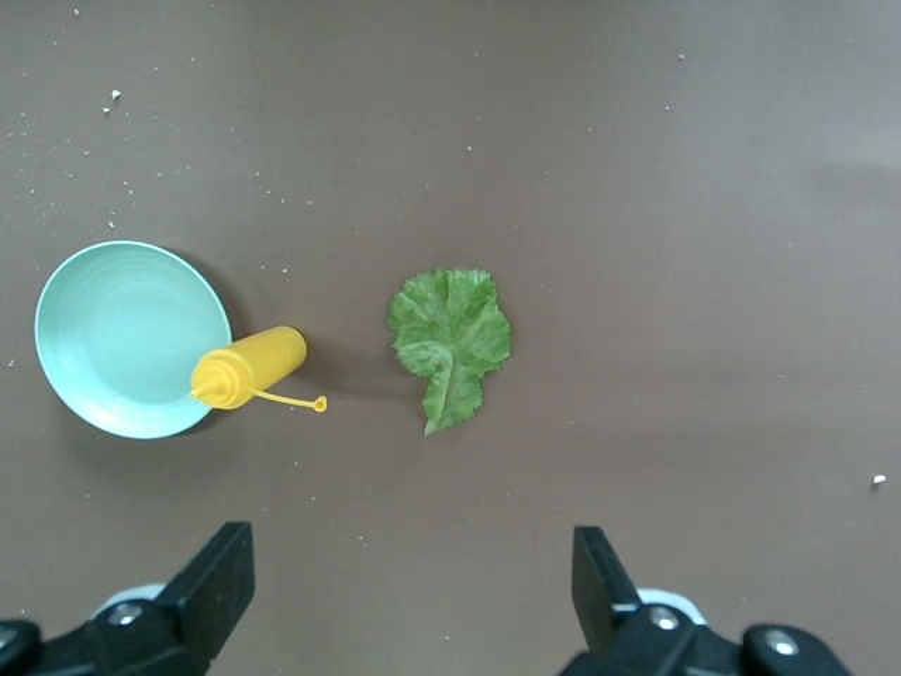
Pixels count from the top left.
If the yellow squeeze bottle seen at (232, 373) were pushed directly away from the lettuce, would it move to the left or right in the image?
left
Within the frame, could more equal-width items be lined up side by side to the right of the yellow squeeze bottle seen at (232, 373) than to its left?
yes
